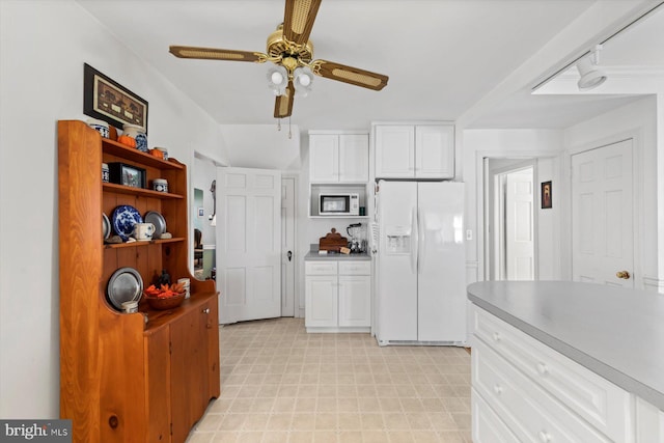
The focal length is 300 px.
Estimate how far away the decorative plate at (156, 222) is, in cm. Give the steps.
Endpoints: (146, 212), (160, 237)
Physical size ≈ 19.9 cm
Apparent size = √((160 - 146)² + (237 - 212)²) = 29 px
Distance from the camera = focal length · physical size / apparent size = 300 · 19.9 / 29 = 205.9 cm
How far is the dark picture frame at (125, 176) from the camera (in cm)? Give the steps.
Endpoints: (108, 171), (146, 178)
Physical size ≈ 21.9 cm
Apparent size = √((146 - 108)² + (178 - 171)²) = 39 px
Distance from the camera = focal length · physical size / apparent size = 300 · 21.9 / 39 = 168.5 cm
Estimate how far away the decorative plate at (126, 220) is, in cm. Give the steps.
Endpoints: (126, 204), (126, 241)
Physical size ≈ 21.4 cm
Apparent size = 241 - 204 = 37 px
Distance from the camera = focal length · physical size / apparent size = 300 · 21.4 / 37 = 173.5 cm
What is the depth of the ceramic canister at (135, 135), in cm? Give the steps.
Endpoints: (124, 124), (147, 150)
Physical size ≈ 20.3 cm
Apparent size = √((147 - 124)² + (150 - 124)²) = 35 px
Distance from the camera = focal length · physical size / apparent size = 300 · 20.3 / 35 = 174.0 cm
